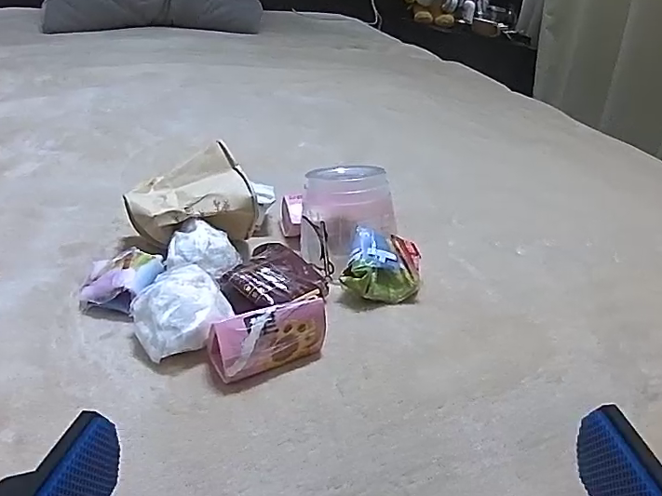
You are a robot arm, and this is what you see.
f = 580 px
If this photo were rotated 90 degrees counterclockwise, would the teddy bear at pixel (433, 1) end up nearer the bottom or top?

top

To move the teddy bear closer to the middle of the picture, which way would it have to go, left or right?

left

